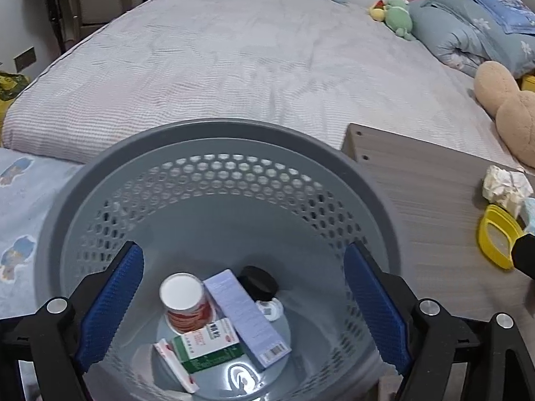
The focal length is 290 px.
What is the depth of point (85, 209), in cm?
21.3
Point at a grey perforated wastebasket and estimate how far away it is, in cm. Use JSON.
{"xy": [128, 184], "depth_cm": 26.1}
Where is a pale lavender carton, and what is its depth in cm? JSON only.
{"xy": [246, 317], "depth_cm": 35.7}
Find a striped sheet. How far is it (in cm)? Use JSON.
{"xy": [242, 61], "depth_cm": 64.2}
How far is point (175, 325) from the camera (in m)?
0.345
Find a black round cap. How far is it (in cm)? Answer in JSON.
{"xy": [258, 281], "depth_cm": 38.9}
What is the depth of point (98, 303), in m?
0.075
